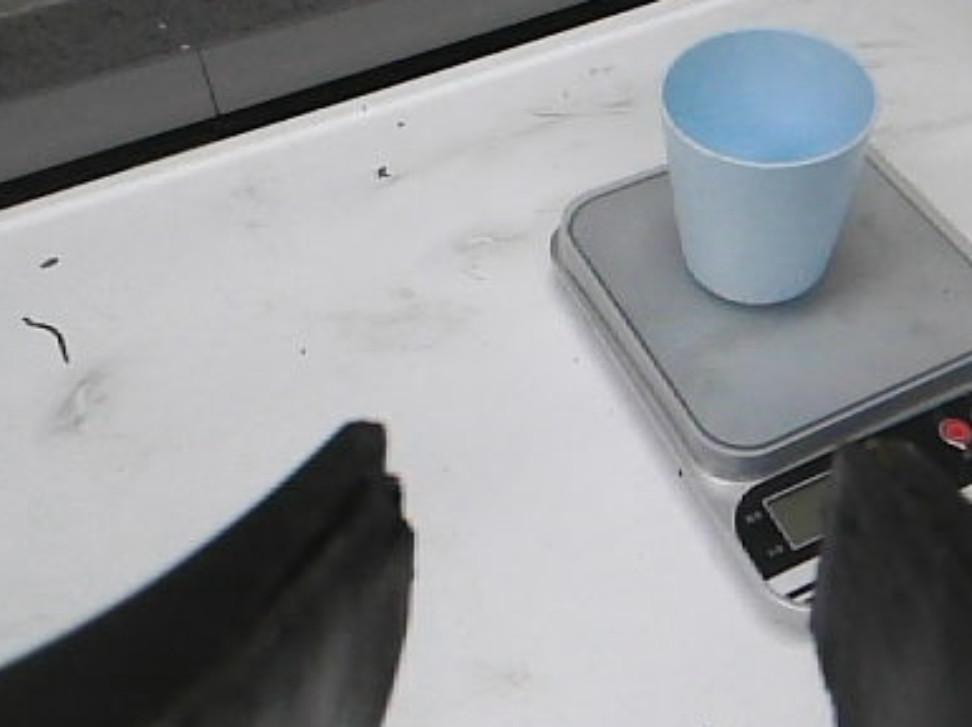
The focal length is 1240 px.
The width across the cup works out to 0.065 m.
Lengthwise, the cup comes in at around 0.098 m.
